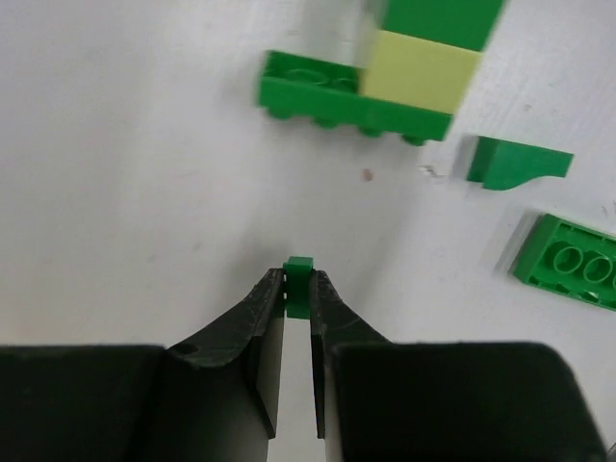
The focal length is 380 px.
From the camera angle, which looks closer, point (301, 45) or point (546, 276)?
point (301, 45)

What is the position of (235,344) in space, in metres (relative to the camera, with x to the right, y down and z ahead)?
(-0.015, 0.022, 0.076)

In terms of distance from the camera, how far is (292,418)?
0.654 ft

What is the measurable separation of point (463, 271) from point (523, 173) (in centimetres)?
5.2

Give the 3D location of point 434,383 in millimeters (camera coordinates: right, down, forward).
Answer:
(10, 12, 32)

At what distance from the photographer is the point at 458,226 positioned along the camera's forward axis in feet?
0.543

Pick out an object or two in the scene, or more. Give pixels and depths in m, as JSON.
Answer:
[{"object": "tiny dark green lego", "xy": [300, 265], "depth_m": 0.138}]

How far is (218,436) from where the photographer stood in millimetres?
59

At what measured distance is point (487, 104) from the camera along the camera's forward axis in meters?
0.147

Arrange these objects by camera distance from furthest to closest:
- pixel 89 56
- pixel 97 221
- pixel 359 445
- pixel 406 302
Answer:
pixel 406 302
pixel 97 221
pixel 89 56
pixel 359 445

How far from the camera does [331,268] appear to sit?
0.169m

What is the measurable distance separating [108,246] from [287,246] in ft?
0.251

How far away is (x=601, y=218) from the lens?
0.551 ft

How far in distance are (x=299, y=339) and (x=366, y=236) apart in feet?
0.198

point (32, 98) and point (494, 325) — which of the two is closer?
point (32, 98)

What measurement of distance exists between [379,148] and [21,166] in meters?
0.142

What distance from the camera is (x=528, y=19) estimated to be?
0.451 feet

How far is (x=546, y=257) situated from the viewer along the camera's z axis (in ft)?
0.541
